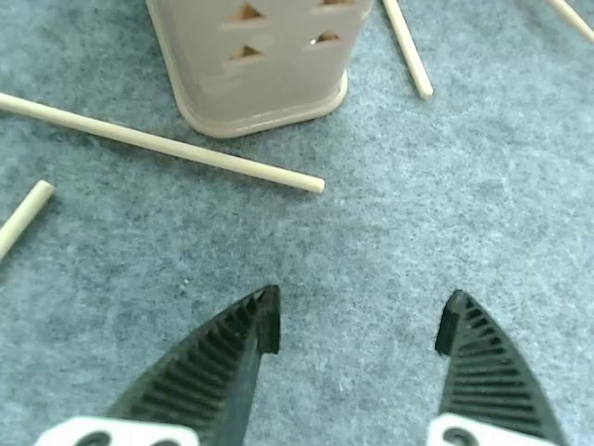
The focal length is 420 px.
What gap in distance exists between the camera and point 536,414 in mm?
81

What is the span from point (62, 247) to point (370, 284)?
0.114 m

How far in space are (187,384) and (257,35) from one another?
0.311 ft

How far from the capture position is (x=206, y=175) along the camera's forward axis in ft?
0.543

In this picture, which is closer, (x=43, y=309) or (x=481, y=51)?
(x=43, y=309)

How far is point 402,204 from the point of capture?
175 millimetres

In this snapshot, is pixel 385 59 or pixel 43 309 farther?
pixel 385 59

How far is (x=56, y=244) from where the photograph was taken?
0.491 ft

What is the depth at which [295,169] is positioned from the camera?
0.565ft

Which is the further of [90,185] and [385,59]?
[385,59]

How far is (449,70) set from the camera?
198 mm

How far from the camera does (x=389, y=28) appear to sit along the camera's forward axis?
0.654 feet

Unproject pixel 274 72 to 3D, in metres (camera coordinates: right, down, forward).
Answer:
(-0.012, -0.051, 0.142)

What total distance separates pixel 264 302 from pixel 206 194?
62 mm

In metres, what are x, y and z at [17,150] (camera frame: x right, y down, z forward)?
(-0.109, -0.027, 0.157)

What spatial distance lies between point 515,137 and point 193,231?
14.9 cm

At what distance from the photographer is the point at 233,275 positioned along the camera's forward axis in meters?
0.156
